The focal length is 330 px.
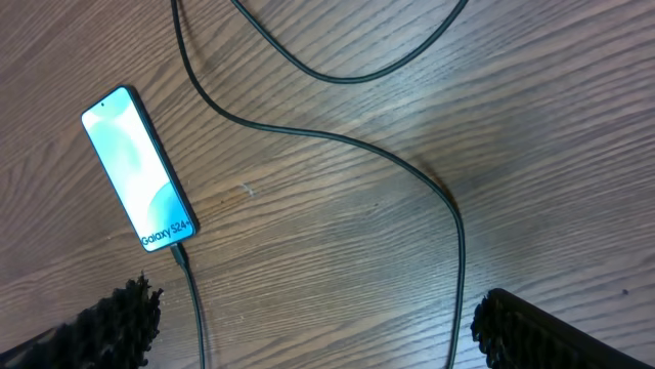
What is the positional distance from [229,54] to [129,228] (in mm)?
218

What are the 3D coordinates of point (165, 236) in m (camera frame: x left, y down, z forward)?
(0.161, 0.053, 0.334)

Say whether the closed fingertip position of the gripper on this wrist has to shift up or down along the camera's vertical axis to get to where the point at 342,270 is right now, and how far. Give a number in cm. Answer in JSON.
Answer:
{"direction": "down", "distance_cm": 4.1}

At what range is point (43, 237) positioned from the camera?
0.402 m

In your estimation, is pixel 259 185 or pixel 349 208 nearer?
pixel 349 208

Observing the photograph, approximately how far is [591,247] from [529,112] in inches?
4.14

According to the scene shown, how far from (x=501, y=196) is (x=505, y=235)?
0.030m

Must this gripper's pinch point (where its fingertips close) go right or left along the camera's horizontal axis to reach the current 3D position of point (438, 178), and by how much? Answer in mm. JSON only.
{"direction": "right", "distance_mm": 87}

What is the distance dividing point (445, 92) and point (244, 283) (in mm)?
250

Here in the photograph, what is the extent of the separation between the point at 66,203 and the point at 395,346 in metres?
0.390

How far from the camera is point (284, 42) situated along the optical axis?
264 millimetres

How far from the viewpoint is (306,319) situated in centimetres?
31.5

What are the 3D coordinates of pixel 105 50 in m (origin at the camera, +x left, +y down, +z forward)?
(0.210, -0.127, 0.317)

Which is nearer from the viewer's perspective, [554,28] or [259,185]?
[554,28]

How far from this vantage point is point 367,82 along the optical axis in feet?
0.825

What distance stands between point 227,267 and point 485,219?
23.8cm

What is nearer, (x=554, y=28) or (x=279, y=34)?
(x=554, y=28)

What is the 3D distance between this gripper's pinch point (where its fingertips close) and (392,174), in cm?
18.0

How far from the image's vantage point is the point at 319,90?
26.4 centimetres

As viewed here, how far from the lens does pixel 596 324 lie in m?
0.241

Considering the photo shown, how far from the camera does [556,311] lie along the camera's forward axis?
0.247 meters

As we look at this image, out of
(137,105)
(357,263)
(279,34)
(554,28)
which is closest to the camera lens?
(554,28)

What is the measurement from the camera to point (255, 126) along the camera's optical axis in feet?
0.848

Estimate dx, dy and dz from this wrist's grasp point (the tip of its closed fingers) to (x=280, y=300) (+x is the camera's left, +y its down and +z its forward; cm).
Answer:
(4.2, 7.8, 22.4)

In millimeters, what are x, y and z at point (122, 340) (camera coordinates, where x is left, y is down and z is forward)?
(48, 38, 78)

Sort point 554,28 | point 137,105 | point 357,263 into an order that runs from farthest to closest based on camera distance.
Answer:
1. point 137,105
2. point 357,263
3. point 554,28

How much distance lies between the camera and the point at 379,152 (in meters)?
0.246
